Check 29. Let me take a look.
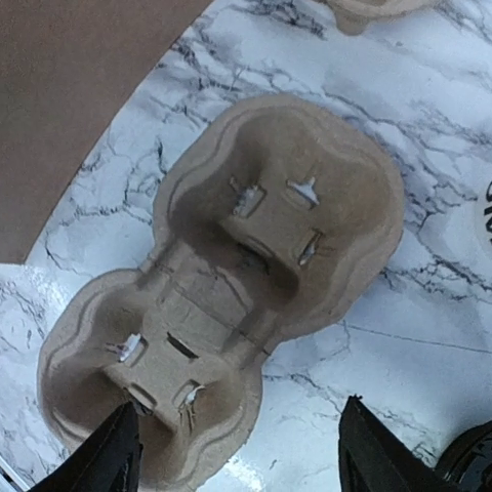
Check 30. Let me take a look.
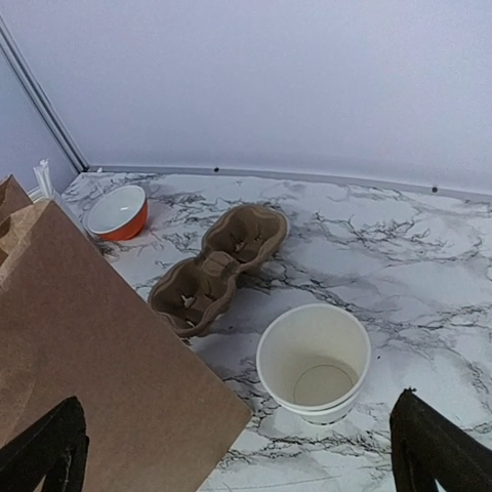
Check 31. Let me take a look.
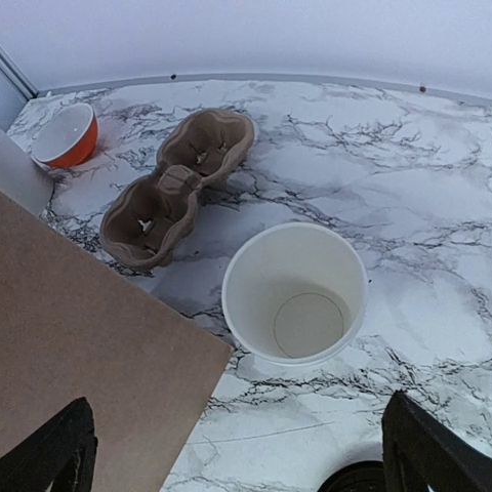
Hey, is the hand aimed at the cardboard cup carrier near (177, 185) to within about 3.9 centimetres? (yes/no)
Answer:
No.
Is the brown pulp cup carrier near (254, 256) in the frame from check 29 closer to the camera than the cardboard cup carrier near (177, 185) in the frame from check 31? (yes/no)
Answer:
Yes.
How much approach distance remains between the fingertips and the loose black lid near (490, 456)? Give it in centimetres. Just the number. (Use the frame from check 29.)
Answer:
2.3
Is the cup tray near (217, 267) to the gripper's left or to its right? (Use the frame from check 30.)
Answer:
left
